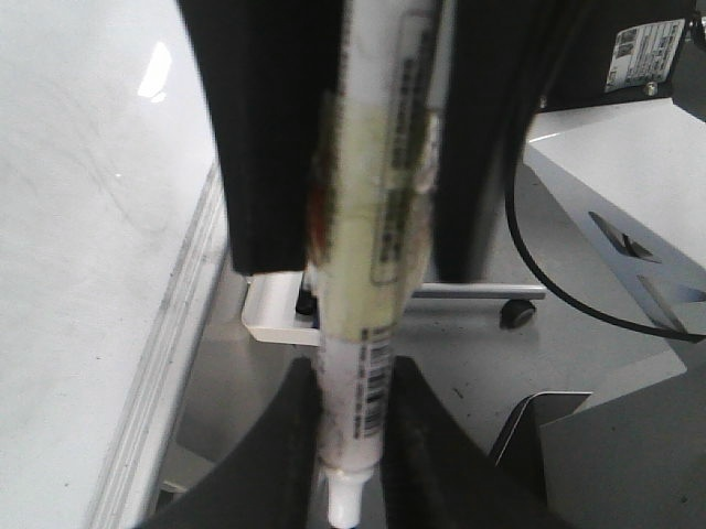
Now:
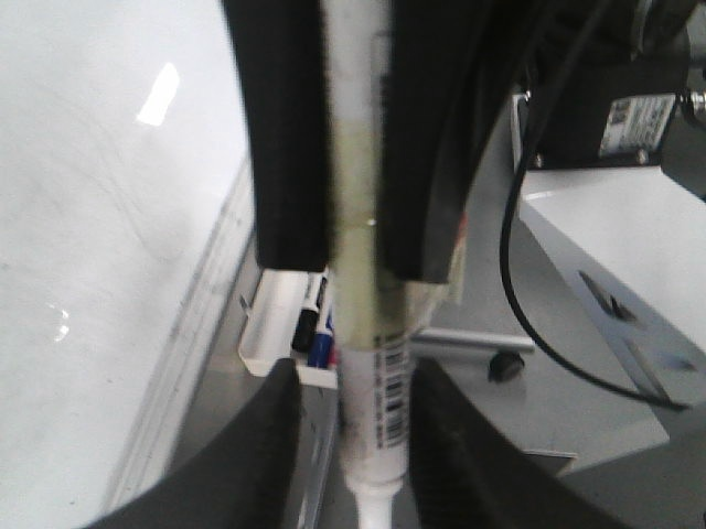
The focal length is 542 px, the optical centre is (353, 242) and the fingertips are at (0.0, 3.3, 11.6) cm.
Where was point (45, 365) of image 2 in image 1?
[26, 348]
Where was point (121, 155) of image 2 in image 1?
[98, 128]
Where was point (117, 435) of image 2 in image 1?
[111, 411]
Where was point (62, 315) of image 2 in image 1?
[40, 295]
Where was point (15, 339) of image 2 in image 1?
out of view
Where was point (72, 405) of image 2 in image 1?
[58, 385]
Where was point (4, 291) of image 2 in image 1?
out of view
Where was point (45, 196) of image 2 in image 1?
[16, 174]
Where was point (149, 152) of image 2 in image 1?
[128, 123]
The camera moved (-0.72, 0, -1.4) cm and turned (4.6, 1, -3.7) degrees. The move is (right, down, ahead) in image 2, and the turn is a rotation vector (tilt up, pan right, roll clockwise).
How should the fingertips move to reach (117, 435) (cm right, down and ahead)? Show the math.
In image 1: (111, 411)
Lens distortion: small
With the camera's turn undone = (111, 411) rotated by (-4.6, -1, 3.7) degrees = (80, 445)
Disparity in x = 80 - 117 = -37 px
Pixels from centre = 80 - 353 = -273 px
Depth = (focal length × move right - pixels from centre × move ahead) / disparity = (542 × (-0.72) - (-273) × (-1.4)) / (-37) = (-390.24 - 382.2) / (-37) = -772.44 / (-37) = 20.9 cm
Right of the camera = (x - centre x) × depth / focal length = (117 - 353) × 20.9 / 542 = -9.1 cm
Down from the camera = (y - centre y) × depth / focal length = (435 - 242) × 20.9 / 542 = 7.4 cm
Offset = (right, down, depth) - fingertips = (-9.1, 7.4, 20.9) - (0.0, 3.3, 11.6) = (-9.1, 4.1, 9.3) cm
Between the fingers? no
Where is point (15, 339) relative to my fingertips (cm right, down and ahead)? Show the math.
In image 1: out of view, so can't triangulate
Depth ≈ 20.7 cm
Right of the camera ≈ -12.7 cm
Down from the camera ≈ 3.7 cm
Offset = (right, down, depth) - fingertips = (-12.7, 3.7, 20.7) - (0.0, 3.3, 11.6) = (-12.7, 0.4, 9.1) cm
Between the fingers? no
